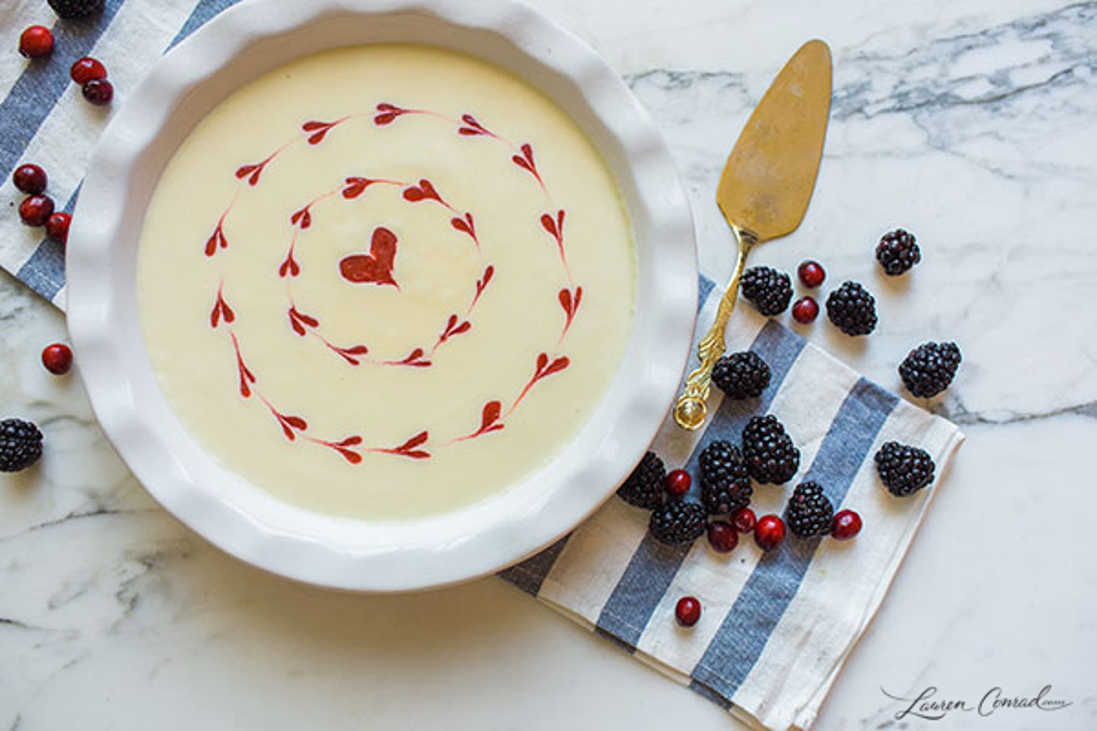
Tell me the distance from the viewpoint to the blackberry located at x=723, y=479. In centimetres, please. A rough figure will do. about 71 cm
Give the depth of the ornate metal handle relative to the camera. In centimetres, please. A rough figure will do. about 72 cm
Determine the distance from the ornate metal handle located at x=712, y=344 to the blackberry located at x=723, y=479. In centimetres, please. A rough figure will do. about 6 cm
